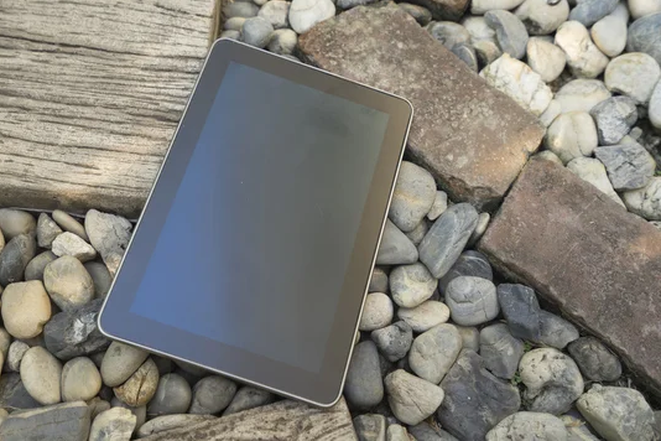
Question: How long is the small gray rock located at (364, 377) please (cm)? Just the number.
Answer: 5.0

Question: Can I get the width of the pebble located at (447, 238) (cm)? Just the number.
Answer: 3.0

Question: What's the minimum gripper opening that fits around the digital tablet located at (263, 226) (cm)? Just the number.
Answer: 16.8

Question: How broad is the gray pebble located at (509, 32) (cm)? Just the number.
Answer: 2.7

